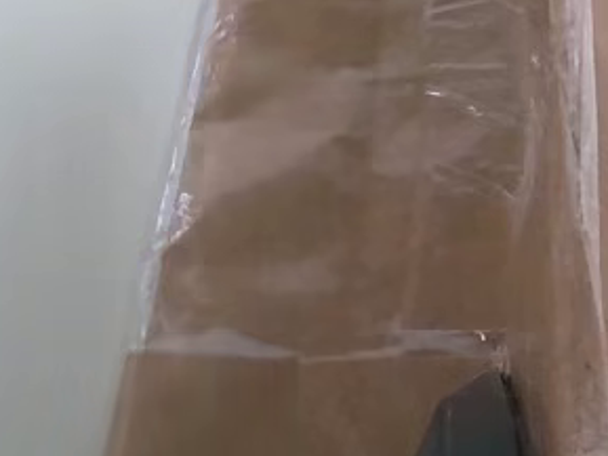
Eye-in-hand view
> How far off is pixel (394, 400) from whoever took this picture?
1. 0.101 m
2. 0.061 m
1. 0.101 m
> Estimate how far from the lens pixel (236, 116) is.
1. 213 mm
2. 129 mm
2. 129 mm
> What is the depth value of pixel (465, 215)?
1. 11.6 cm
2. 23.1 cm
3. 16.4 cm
1. 11.6 cm
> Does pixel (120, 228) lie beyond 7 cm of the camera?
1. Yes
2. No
1. Yes
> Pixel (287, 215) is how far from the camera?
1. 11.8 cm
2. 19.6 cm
1. 11.8 cm
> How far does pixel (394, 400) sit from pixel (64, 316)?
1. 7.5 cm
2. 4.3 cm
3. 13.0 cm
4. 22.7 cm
2. 4.3 cm
